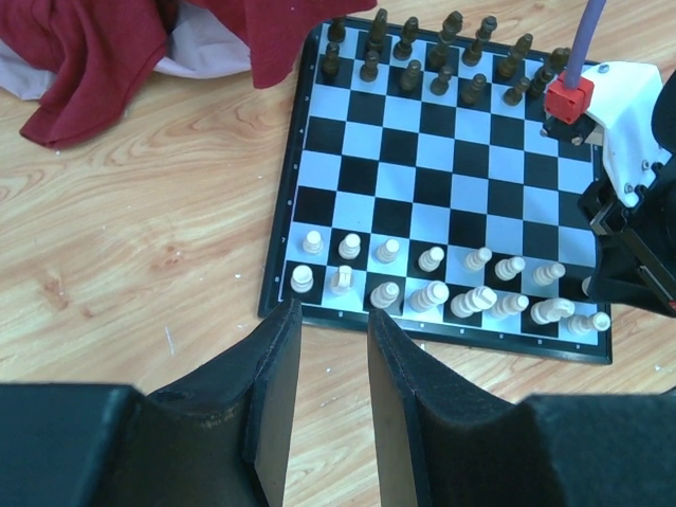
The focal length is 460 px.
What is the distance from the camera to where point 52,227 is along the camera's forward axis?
14.06 inches

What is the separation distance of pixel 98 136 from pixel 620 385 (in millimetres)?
479

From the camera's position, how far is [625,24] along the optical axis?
47.1 cm

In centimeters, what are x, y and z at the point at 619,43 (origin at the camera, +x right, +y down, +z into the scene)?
(28.7, -21.3, 46.4)

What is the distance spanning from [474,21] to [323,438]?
411mm

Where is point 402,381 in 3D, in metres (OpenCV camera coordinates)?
(0.012, 0.024, 0.084)

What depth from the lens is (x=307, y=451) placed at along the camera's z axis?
13.17 inches

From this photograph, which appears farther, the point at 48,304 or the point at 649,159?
the point at 48,304

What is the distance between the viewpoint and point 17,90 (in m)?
0.375

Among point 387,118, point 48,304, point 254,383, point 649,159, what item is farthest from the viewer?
point 387,118

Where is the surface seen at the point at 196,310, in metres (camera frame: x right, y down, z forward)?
(-0.110, 0.044, 0.352)

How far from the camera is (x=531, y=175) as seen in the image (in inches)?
15.56

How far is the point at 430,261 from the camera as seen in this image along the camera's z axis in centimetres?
35.2

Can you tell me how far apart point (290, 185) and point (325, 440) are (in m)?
0.199

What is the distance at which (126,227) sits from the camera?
364 mm

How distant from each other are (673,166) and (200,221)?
1.065 feet

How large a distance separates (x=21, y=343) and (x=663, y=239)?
1.413ft

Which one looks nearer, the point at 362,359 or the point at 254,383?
the point at 254,383

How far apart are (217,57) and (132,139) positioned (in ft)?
0.325

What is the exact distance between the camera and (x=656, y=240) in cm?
25.3

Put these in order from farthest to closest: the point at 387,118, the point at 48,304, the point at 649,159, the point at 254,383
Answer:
the point at 387,118, the point at 48,304, the point at 649,159, the point at 254,383

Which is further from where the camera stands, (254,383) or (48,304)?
(48,304)

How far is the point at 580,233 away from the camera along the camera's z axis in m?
0.386
